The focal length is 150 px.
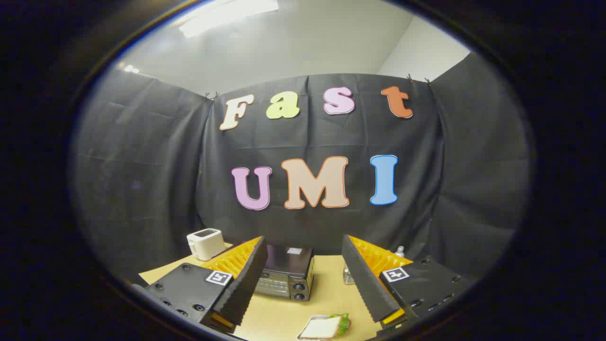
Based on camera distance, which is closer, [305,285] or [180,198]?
[305,285]

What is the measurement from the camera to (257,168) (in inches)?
35.53

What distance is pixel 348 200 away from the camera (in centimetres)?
79.6

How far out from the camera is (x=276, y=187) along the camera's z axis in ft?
2.864

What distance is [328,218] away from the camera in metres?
0.812

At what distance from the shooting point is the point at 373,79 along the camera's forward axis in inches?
31.14

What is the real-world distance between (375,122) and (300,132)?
1.457ft

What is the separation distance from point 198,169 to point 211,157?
6.40 inches

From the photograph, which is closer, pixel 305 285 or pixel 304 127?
pixel 305 285

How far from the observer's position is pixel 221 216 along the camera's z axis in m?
0.950

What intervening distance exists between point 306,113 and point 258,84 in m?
0.567

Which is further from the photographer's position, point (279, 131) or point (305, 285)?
point (279, 131)

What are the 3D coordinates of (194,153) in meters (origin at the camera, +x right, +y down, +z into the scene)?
(-0.852, -0.205, 0.938)

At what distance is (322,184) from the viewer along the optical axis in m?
0.816

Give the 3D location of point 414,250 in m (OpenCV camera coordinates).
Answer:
(0.716, 0.560, 0.724)

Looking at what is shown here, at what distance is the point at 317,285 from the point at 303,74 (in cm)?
148.5

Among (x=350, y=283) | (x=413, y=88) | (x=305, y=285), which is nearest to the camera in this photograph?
(x=305, y=285)

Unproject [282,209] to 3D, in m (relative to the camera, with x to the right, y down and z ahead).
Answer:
(-0.136, 0.212, 0.863)

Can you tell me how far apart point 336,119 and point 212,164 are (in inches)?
36.27

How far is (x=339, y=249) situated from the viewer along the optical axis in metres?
0.796

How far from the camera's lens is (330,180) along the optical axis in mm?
809

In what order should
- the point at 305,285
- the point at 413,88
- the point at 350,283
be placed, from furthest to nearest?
1. the point at 413,88
2. the point at 350,283
3. the point at 305,285

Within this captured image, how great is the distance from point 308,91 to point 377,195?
33.55 inches
